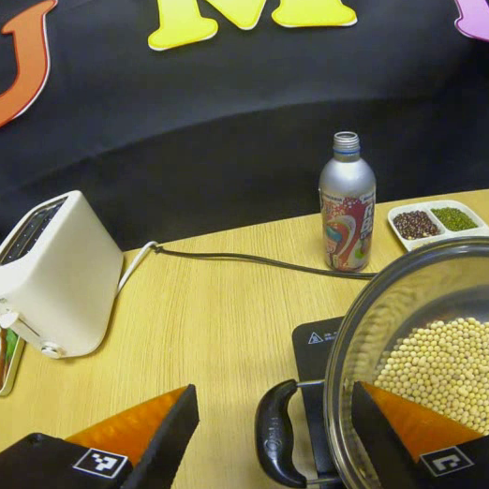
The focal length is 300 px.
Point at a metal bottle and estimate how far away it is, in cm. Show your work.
Pixel: (346, 203)
Opposite edges: (320, 201), (375, 201)
Size in the image = 375 - 320 = 55 px
True size ~ 5.2 cm
Distance = focal length * true size / size in the image = 300 * 5.2 / 55 = 28.4 cm
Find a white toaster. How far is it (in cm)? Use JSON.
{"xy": [51, 274], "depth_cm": 24.1}
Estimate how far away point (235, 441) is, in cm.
20.4
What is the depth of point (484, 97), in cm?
39.3
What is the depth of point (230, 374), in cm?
25.6
